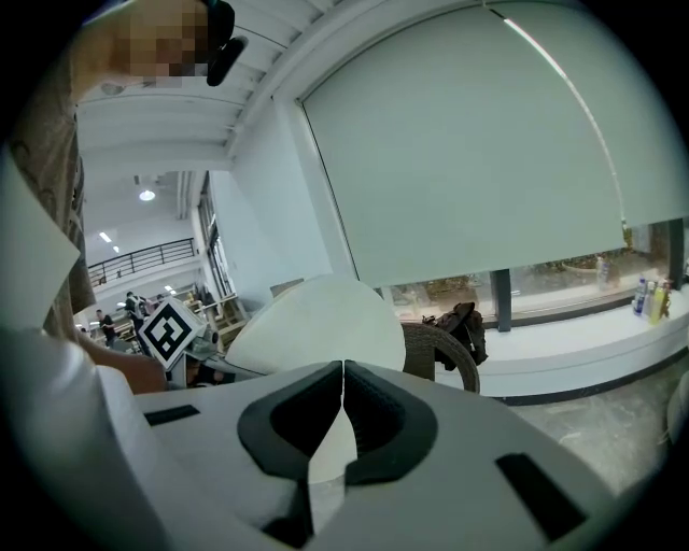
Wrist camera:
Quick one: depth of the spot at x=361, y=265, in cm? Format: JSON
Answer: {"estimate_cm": 114.7}
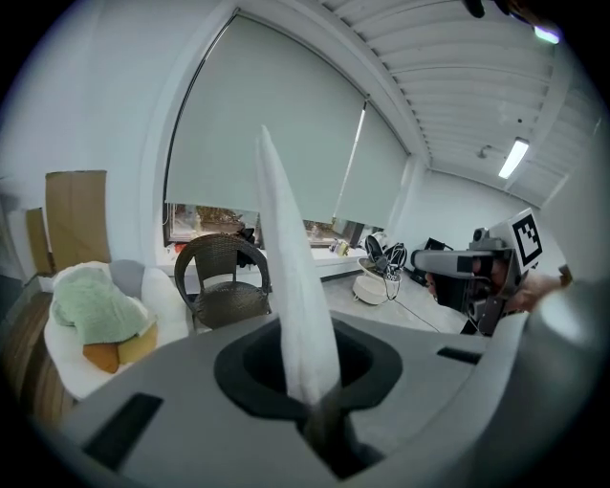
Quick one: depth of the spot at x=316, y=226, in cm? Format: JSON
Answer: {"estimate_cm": 219.1}
